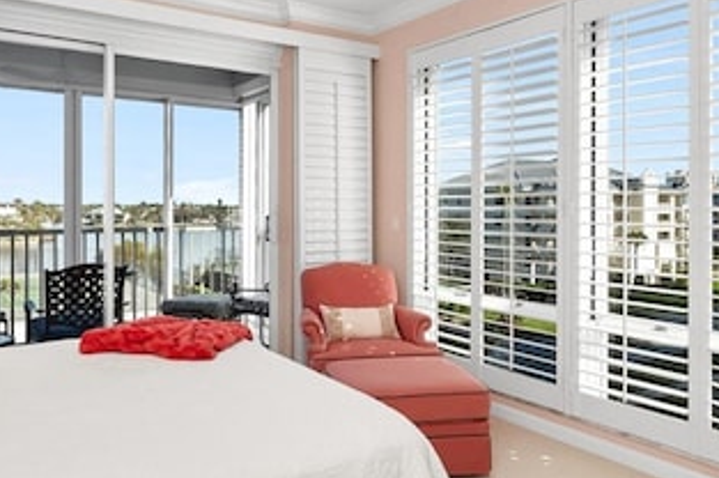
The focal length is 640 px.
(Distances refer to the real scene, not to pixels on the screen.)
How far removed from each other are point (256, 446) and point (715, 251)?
231 centimetres

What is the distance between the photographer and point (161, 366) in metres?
2.23

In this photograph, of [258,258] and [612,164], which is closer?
[612,164]

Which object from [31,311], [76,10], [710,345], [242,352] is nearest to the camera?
[242,352]

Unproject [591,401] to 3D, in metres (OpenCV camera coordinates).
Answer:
(1.19, 0.84, 3.48)

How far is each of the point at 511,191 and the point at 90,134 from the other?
270 cm

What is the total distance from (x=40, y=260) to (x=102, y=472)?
10.9 ft

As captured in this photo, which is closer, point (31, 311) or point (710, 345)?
point (710, 345)

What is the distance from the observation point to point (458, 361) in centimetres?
422

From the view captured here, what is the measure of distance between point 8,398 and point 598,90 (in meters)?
3.02

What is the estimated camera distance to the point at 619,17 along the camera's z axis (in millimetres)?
3273

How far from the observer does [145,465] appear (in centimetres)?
142

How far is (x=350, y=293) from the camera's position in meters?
4.04

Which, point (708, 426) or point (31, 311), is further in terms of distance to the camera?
point (31, 311)

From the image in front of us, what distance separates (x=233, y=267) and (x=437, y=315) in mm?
1699

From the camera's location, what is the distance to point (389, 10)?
457 centimetres

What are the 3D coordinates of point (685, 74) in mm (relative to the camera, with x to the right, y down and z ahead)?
(1467, -756, 3014)

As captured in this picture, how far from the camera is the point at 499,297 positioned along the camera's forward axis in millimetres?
3944

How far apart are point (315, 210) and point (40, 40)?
2.07 metres

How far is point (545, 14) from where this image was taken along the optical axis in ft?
11.8

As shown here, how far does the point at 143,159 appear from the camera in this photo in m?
4.51

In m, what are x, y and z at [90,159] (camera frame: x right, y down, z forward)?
(-1.78, -0.52, 4.02)

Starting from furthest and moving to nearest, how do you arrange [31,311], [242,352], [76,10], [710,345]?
[31,311] → [76,10] → [710,345] → [242,352]
